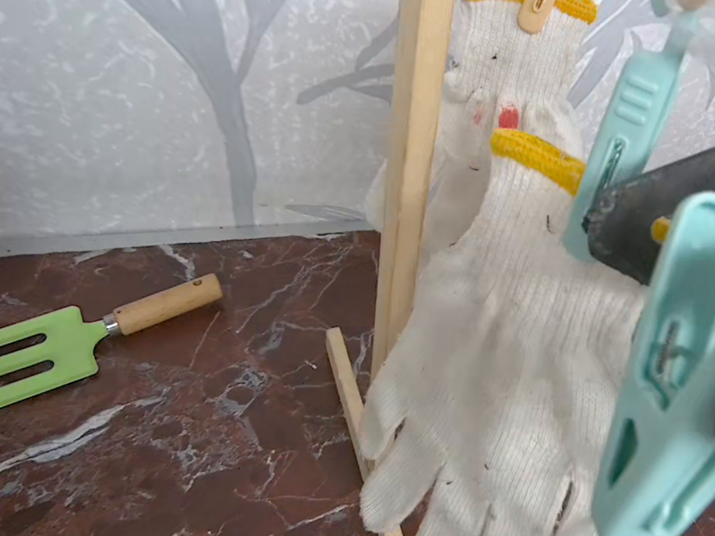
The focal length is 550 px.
**In terms of distance to the camera, which is greater: the spot at (271, 76) or the spot at (154, 443)?**
the spot at (271, 76)

**How much distance separates the camera from the spot at (239, 79)? In cm, please.**
54.3 cm

**Depth-wise, which is further back, the spot at (214, 178) or the spot at (40, 75)?**
the spot at (214, 178)

**Can you tell how far the spot at (434, 25) is from the camera? In cm, please.**
18.6 cm

**please estimate depth for the spot at (145, 242)
In cm, please.**
60.4 cm

